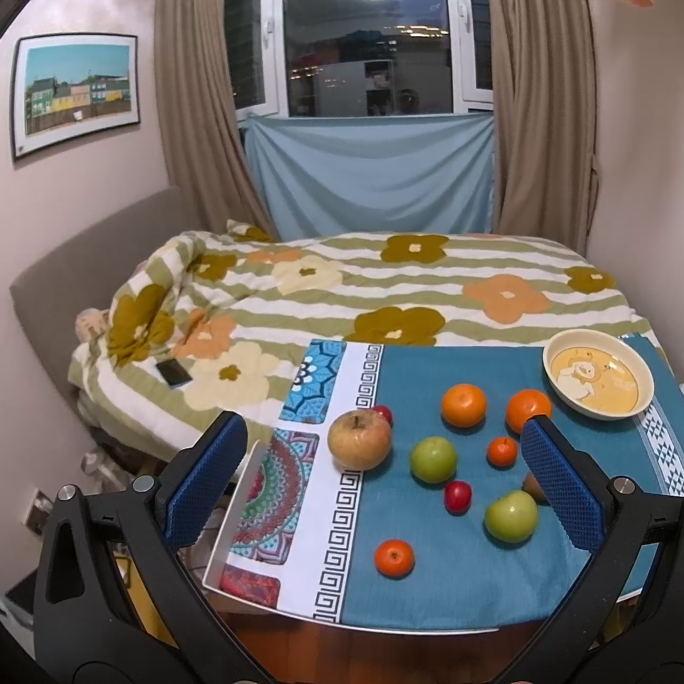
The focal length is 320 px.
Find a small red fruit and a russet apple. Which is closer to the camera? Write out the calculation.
Small red fruit: at (459, 492), depth ≈ 29.8 cm
Russet apple: at (360, 435), depth ≈ 33.0 cm
Compare the depths: 29.8 < 33.0
Answer: small red fruit
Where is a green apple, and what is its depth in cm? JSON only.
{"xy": [512, 516], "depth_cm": 25.0}
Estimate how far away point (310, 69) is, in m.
1.272
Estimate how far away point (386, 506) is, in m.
0.315
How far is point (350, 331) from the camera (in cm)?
91.6
